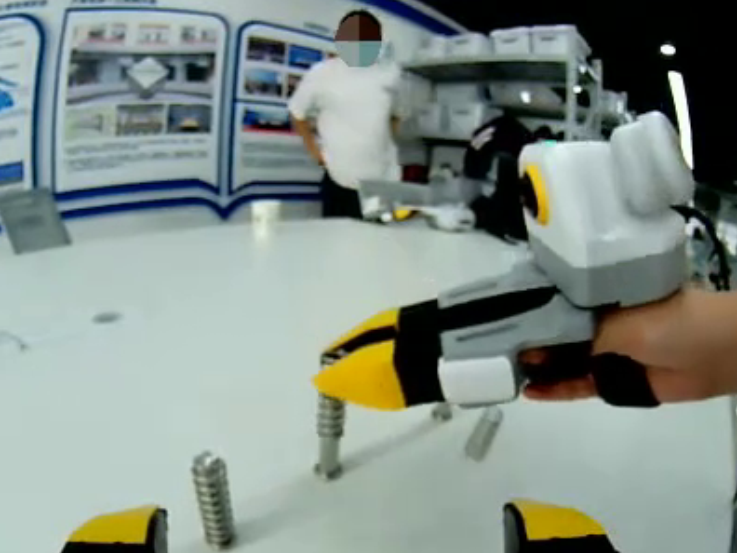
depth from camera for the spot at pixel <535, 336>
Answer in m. 0.144 meters.
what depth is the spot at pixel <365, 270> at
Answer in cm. 69.4 centimeters.
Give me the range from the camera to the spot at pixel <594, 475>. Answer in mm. 224 millimeters.
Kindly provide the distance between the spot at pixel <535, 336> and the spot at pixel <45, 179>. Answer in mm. 2186 millimeters.
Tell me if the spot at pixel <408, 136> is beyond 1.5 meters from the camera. Yes.
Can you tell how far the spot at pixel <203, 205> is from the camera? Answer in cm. 214.2 centimeters.
